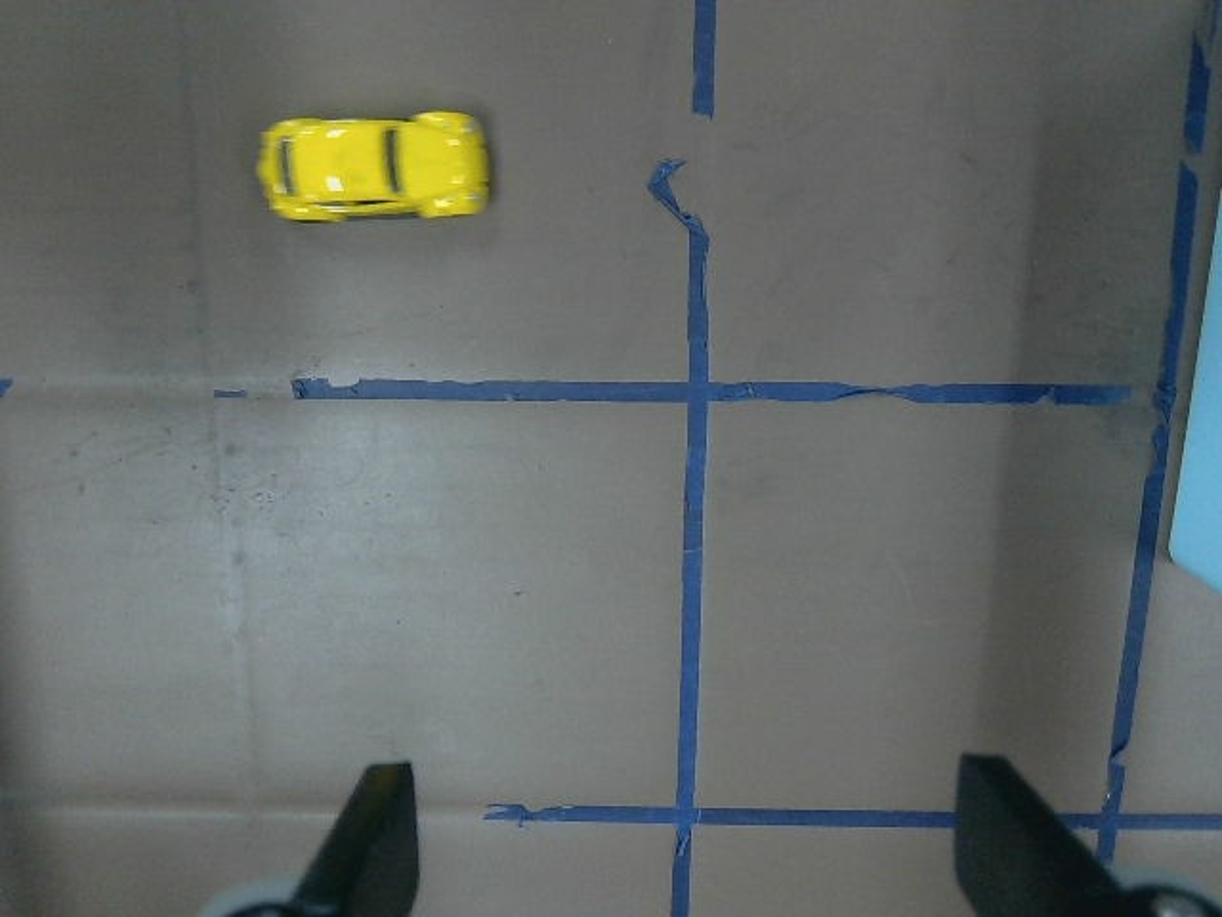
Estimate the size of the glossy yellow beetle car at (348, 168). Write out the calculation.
Physical size ≈ 10.9 cm
Endpoints: (258, 173), (485, 161)
Size in pixels = √((485 - 258)² + (173 - 161)²) = 227 px
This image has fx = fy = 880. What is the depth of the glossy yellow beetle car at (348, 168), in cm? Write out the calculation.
Distance from the camera = focal length · physical size / size in pixels = 880 · 10.9 / 227 = 42.3 cm
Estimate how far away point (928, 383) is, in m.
0.45
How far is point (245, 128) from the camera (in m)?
0.44
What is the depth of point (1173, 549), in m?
0.46
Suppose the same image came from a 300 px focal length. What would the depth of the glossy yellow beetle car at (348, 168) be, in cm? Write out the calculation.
Distance from the camera = focal length · physical size / size in pixels = 300 · 10.9 / 227 = 14.4 cm
